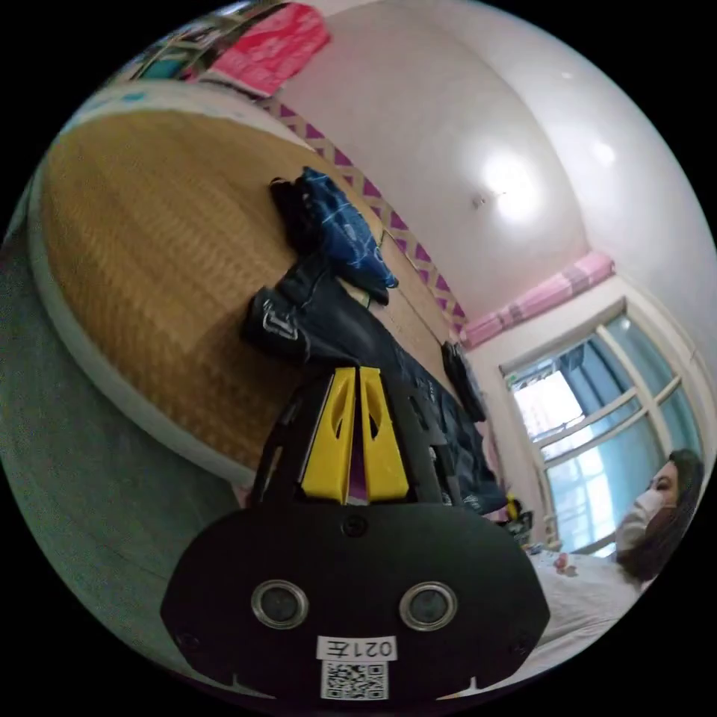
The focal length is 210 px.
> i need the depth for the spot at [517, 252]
~169.1 cm
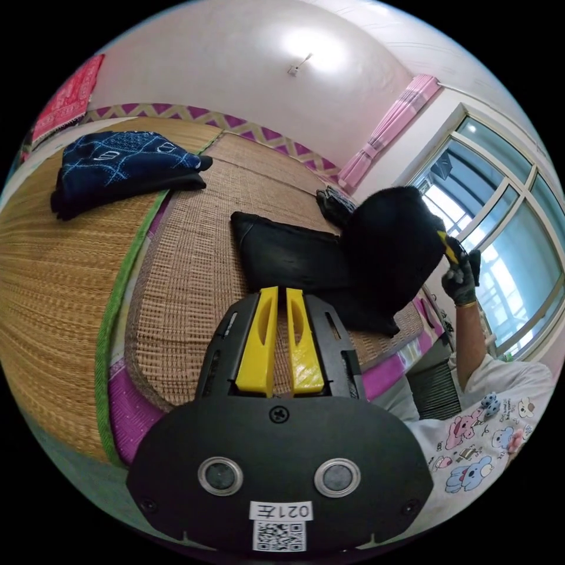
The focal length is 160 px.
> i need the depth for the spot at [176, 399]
~13.5 cm
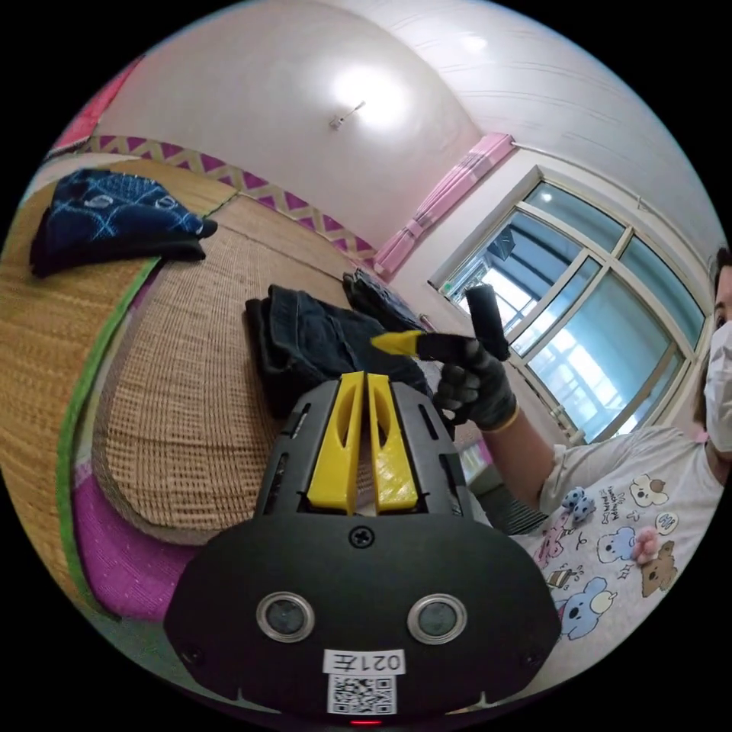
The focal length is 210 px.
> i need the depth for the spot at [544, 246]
~201.1 cm
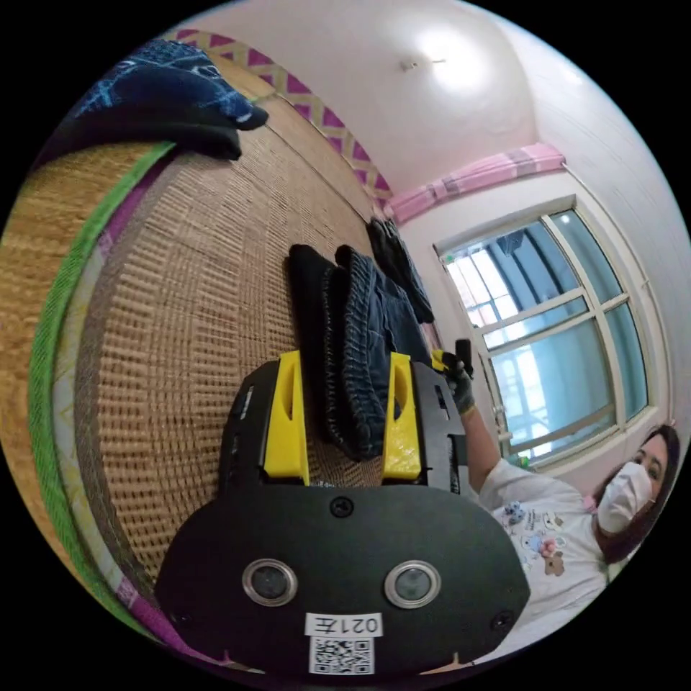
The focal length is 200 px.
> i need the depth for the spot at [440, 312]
~157.7 cm
